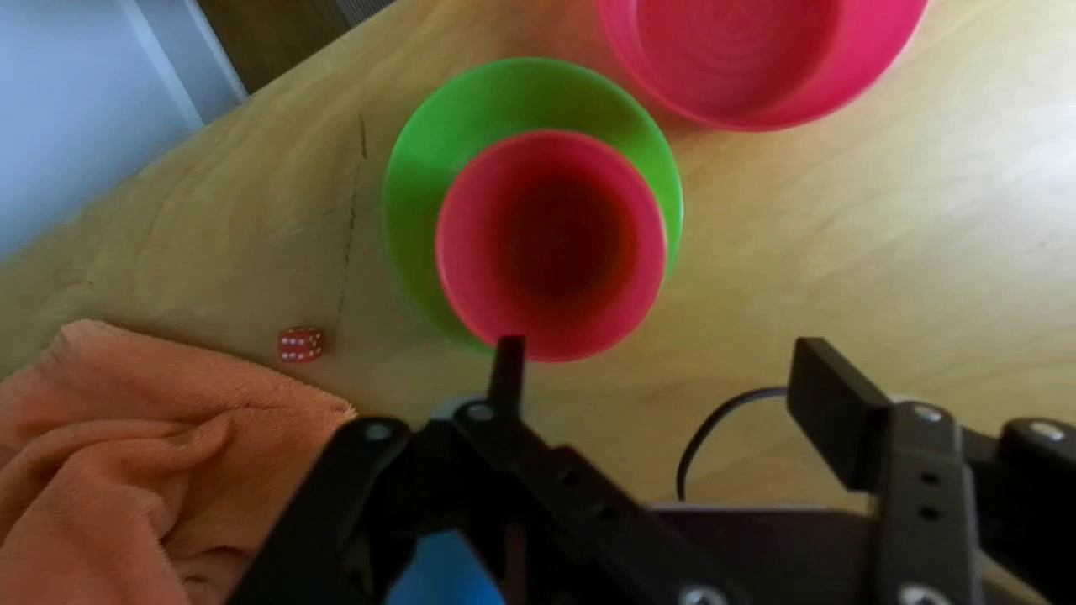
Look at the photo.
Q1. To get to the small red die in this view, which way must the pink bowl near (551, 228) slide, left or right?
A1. left

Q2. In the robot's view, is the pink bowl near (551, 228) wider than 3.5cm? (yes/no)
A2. yes

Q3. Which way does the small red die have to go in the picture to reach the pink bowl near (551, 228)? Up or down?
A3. up

